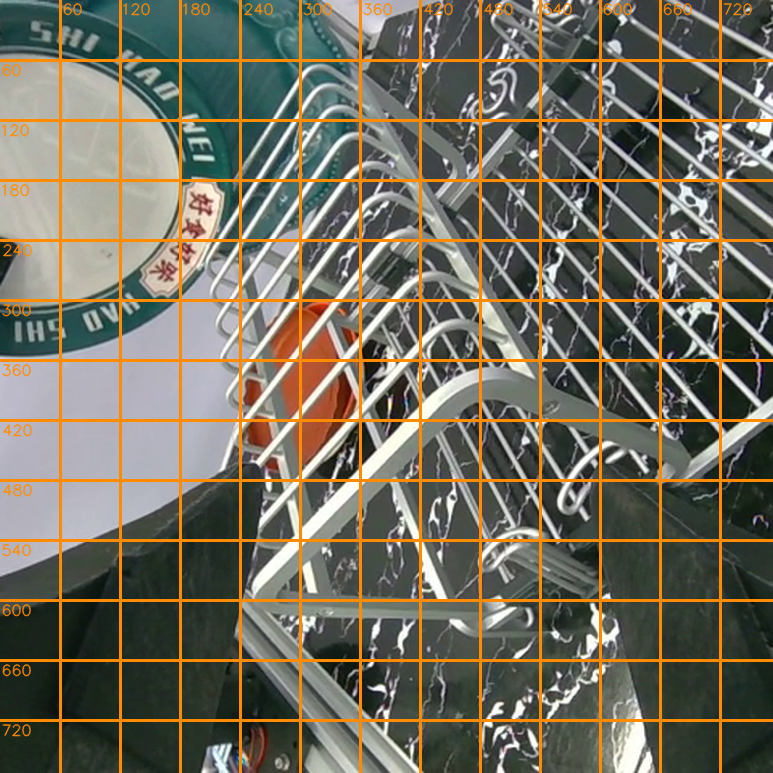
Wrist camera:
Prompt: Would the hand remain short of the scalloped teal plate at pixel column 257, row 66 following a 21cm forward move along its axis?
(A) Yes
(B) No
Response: (A) Yes

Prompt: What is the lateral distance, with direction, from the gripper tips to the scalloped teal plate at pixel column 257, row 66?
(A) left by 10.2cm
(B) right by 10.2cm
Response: (A) left by 10.2cm

